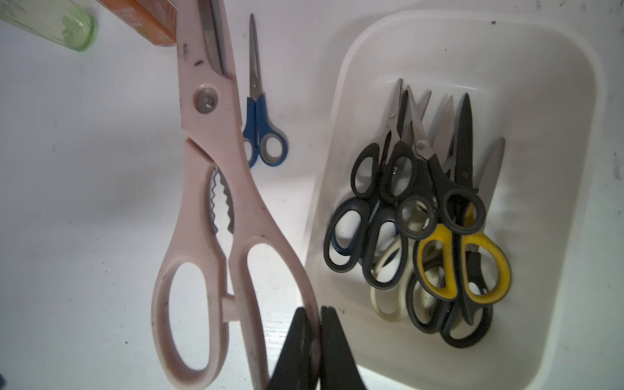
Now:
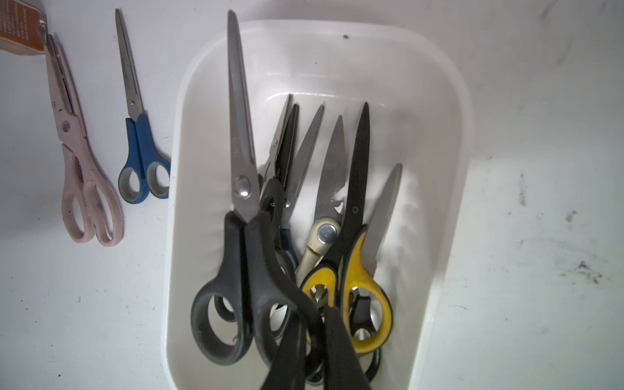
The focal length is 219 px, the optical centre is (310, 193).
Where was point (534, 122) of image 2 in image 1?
[622, 110]
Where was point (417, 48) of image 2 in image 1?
[548, 34]
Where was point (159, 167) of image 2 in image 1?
[271, 139]
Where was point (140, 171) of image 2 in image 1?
[254, 141]
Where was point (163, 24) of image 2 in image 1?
[290, 26]
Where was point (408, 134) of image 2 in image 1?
[511, 115]
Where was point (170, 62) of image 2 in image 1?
[293, 55]
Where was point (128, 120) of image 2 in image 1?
[249, 98]
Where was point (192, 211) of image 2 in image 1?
[329, 161]
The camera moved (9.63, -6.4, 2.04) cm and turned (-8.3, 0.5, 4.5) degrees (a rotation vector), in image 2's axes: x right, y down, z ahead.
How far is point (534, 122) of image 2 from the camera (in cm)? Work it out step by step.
Match in image 1: (622, 110)
Lens distortion: small
With the camera's turn undone = (622, 110) rotated by (8.3, -0.5, -4.5) degrees = (631, 46)
Disparity in x = 631 - 534 = 97 px
Pixels from centre = 631 - 310 = 321 px
Depth = (focal length × move right - pixels from centre × move ahead) / disparity = (219 × 9.63 - 321 × 2.04) / 97 = (2108.97 - 654.84) / 97 = 1454.13 / 97 = 15.0 cm
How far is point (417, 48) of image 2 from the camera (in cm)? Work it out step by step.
Match in image 1: (548, 34)
Lens distortion: small, but non-square pixels can throw off triangulation
Depth by eye ≈ 11.2 cm
